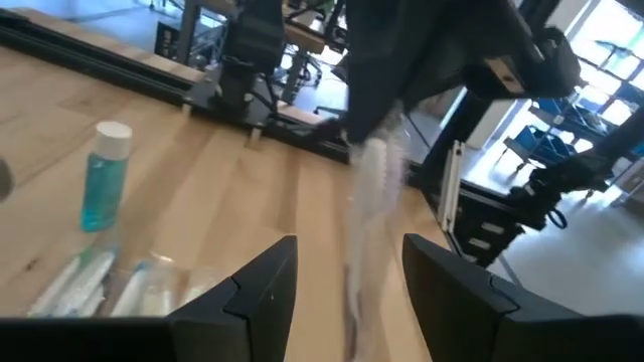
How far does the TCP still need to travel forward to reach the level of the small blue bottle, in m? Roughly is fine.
about 0.13 m
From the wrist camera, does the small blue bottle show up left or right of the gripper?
left
